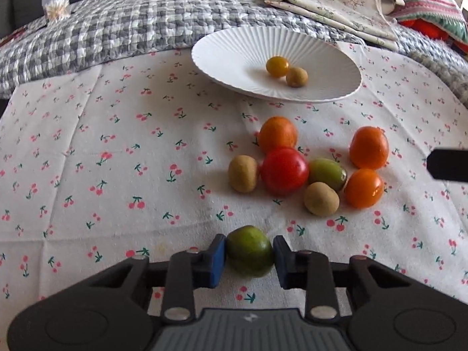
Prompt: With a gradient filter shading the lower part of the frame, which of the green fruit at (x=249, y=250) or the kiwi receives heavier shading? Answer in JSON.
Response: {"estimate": "the green fruit"}

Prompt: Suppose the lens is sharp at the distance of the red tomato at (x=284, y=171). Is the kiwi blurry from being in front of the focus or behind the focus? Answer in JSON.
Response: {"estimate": "behind the focus"}

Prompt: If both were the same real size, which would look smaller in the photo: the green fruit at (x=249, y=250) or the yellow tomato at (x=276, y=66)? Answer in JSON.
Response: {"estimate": "the yellow tomato"}

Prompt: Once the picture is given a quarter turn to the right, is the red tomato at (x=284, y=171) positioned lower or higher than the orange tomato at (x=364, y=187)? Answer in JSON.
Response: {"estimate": "higher"}

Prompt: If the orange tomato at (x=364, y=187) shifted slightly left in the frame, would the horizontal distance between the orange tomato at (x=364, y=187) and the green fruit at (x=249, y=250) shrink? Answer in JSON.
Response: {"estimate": "yes"}

